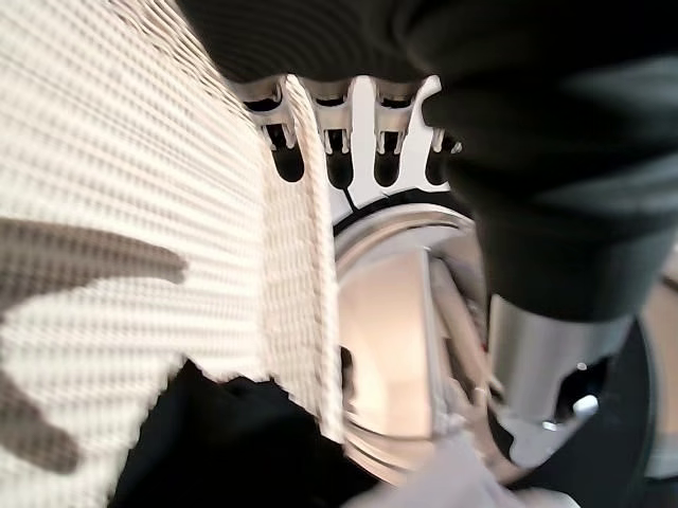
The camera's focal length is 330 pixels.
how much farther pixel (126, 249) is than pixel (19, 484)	2.4in.
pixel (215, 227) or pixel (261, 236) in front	Pixel (215, 227).
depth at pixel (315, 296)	10.7in.
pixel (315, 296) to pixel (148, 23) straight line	9.1in.
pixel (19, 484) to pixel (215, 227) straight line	7.1in.
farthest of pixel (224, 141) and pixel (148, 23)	Pixel (224, 141).
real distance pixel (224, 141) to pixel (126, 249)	5.5in.
